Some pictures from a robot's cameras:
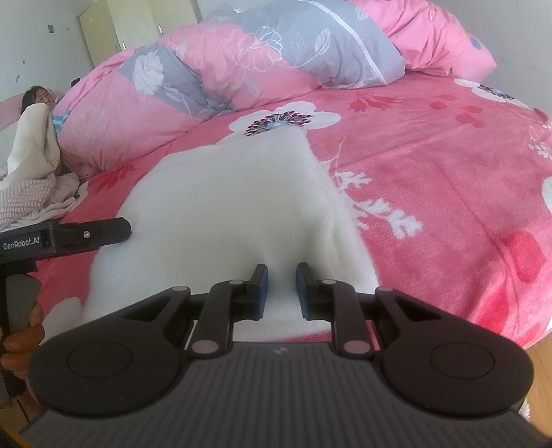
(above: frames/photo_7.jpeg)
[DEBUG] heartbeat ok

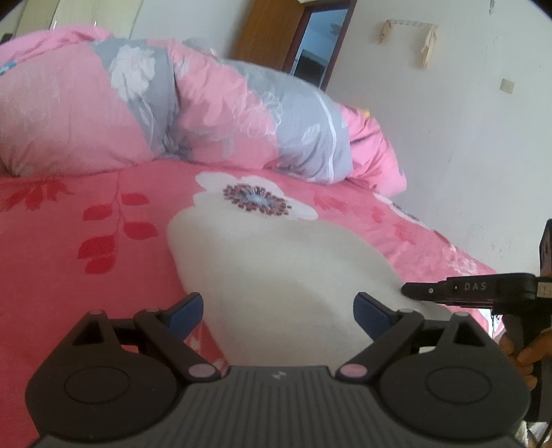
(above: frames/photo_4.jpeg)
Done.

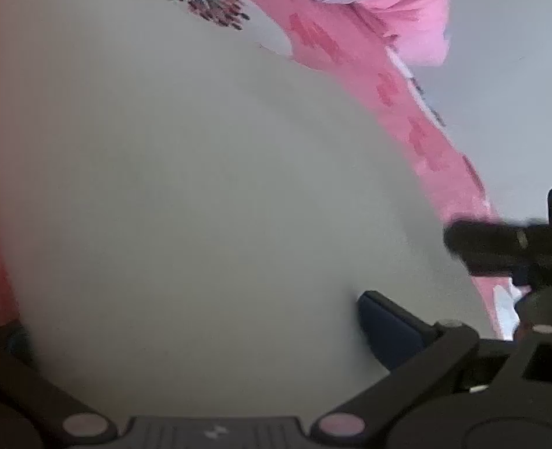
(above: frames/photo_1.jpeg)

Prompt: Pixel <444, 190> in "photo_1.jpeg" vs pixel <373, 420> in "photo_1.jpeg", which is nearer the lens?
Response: pixel <373, 420> in "photo_1.jpeg"

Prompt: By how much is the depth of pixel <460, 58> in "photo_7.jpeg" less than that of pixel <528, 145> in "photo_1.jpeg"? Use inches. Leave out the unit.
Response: 30.6

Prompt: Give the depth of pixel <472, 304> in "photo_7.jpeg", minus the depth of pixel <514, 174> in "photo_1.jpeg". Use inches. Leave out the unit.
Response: -45.6

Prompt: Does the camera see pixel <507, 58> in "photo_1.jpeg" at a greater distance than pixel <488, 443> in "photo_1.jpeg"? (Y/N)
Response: Y.

